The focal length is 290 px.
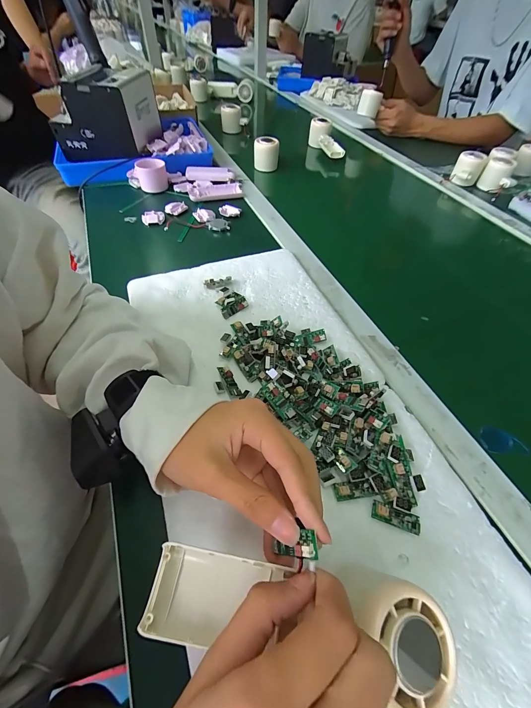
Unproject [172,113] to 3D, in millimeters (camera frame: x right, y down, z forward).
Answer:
(-220, -567, 690)

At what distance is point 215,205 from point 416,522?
0.564 meters

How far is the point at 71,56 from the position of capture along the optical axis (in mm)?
1008

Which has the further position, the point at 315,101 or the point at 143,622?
the point at 315,101

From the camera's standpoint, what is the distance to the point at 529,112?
78.0cm

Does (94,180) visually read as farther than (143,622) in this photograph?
Yes

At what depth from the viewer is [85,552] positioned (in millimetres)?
336

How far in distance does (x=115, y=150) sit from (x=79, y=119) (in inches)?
2.78

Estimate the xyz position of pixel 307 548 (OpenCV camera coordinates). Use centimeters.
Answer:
(2.4, 10.9, 16.4)

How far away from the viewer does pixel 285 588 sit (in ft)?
0.493

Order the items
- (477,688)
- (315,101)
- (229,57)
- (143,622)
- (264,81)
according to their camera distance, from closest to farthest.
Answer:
(143,622)
(477,688)
(315,101)
(264,81)
(229,57)

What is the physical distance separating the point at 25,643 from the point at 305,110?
1.386m

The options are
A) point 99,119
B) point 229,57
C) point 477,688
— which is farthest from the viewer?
point 229,57

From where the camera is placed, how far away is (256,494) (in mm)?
183

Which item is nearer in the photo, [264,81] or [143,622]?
[143,622]

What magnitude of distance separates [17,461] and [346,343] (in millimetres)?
326

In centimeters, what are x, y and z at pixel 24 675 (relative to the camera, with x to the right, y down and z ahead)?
(-21.6, 28.8, 26.1)

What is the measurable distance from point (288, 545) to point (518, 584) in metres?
0.191

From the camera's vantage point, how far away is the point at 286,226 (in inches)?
20.84

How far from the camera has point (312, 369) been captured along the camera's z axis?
1.048 ft

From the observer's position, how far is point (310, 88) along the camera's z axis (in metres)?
1.059

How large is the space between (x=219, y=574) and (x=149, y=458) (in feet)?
0.273

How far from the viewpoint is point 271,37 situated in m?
1.385
